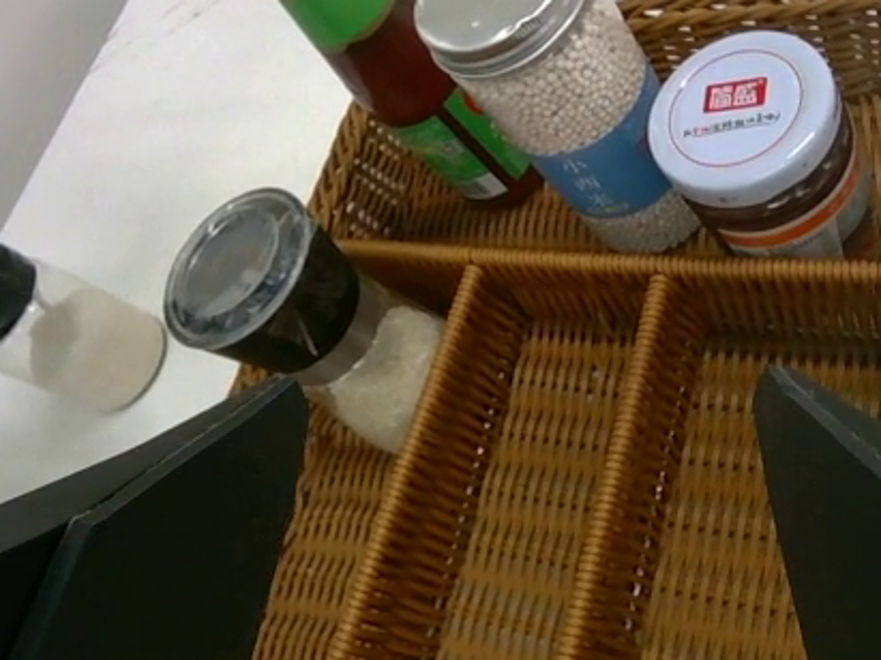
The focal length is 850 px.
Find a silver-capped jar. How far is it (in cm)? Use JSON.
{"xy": [517, 16], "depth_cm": 25.3}
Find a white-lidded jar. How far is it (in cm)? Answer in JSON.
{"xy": [751, 129], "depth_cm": 26.4}
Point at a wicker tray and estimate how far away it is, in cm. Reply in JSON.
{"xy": [545, 601], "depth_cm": 32.4}
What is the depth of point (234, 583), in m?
0.115
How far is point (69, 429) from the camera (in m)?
0.512
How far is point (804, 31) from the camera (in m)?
0.346
